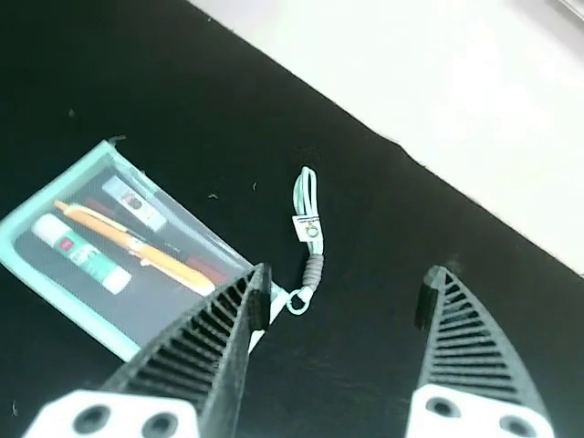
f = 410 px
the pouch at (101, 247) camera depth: 14.0 in
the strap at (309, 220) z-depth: 17.4 in
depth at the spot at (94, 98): 15.9 in
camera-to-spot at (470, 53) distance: 17.2 in
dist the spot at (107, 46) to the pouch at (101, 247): 8.6 in
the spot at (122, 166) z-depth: 15.4 in
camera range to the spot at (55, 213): 13.9 in
